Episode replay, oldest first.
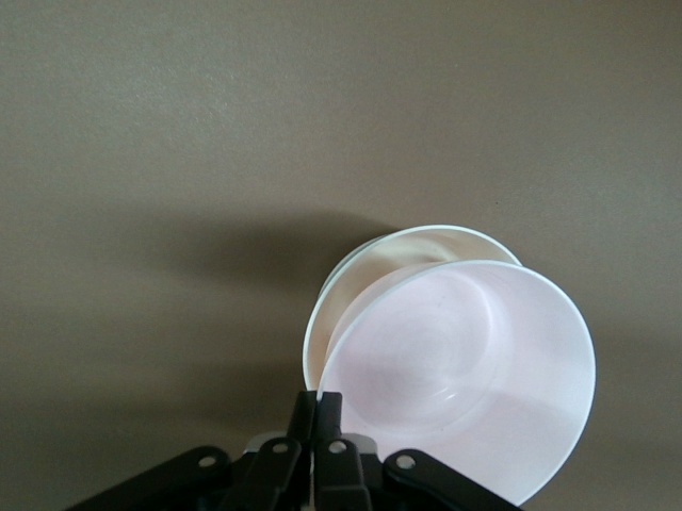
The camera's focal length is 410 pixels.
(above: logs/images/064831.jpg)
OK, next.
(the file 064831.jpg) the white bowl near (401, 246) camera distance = 22.4 cm
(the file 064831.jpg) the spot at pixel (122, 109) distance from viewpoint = 18.4 cm
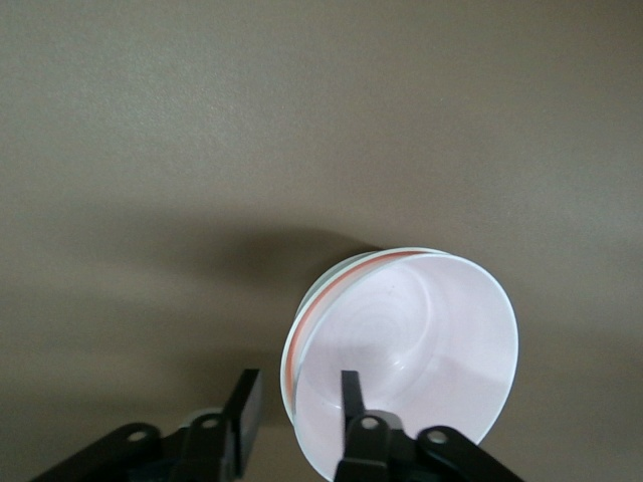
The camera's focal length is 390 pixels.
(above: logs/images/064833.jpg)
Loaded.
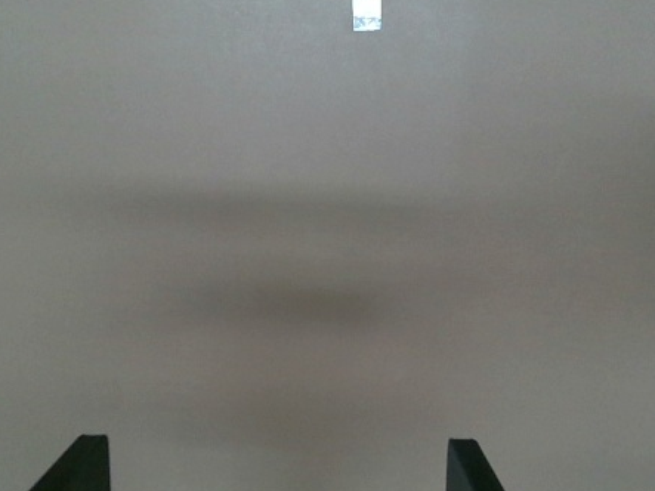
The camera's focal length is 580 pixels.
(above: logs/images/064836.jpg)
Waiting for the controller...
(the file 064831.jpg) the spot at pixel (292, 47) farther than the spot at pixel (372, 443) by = 6.2 cm
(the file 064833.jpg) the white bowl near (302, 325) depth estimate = 17.0 cm
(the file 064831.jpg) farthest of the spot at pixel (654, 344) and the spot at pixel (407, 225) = the spot at pixel (654, 344)
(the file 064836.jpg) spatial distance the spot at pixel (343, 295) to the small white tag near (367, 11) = 25.8 cm
